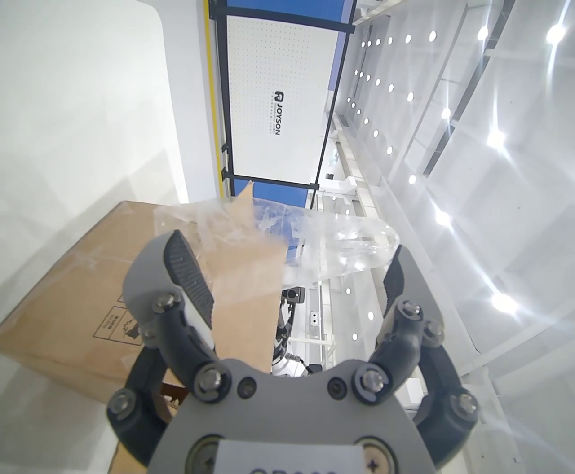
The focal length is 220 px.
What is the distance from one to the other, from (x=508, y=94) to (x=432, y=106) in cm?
160.6

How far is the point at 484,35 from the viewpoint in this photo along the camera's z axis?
347.1 centimetres

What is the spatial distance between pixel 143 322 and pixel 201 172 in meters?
2.213

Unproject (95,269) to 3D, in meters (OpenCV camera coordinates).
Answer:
(-0.230, 0.038, 0.241)

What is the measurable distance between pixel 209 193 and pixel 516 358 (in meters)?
4.914

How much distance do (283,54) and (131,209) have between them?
2.186 metres

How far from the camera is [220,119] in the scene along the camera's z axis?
2.229 m

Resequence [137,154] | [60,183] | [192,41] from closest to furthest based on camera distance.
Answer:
[60,183], [137,154], [192,41]

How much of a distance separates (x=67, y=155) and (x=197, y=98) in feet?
6.316

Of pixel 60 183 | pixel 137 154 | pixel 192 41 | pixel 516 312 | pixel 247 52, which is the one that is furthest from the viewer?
pixel 516 312

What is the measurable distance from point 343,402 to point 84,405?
451mm

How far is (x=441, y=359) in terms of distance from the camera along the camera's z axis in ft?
0.236

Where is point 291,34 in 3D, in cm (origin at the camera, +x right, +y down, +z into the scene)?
(-0.6, -172.6, 173.5)

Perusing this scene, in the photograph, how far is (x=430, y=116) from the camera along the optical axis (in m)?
4.745

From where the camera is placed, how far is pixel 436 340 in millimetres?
74

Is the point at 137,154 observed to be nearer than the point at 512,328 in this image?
Yes

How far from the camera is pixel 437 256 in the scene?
4413 millimetres

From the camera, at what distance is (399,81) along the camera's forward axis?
5492 mm

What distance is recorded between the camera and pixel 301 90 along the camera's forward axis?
2.000m

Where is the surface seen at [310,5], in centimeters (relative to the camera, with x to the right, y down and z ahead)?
(14.5, -186.3, 159.4)

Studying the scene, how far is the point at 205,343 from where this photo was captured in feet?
0.252

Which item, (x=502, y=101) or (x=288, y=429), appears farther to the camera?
(x=502, y=101)

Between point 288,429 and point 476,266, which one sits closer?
point 288,429
